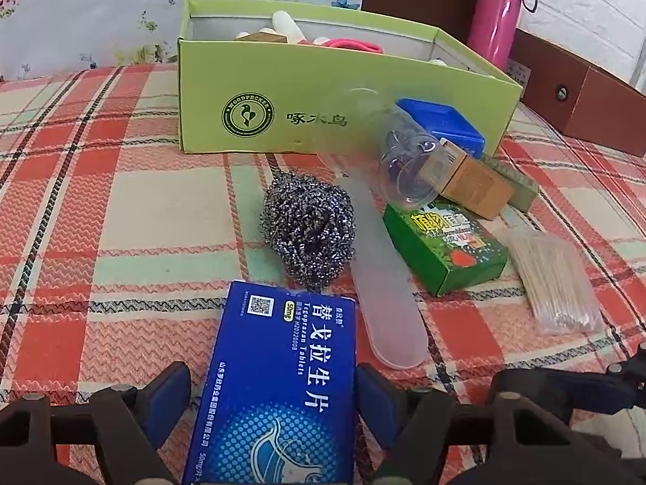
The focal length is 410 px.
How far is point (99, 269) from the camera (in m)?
0.200
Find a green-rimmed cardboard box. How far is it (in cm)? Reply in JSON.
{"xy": [248, 96], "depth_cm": 25.6}
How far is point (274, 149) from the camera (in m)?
0.292
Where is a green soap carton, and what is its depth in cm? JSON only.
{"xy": [445, 246], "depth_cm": 21.0}
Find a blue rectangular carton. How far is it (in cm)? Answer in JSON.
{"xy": [275, 418], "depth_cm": 12.8}
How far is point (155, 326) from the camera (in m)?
0.178
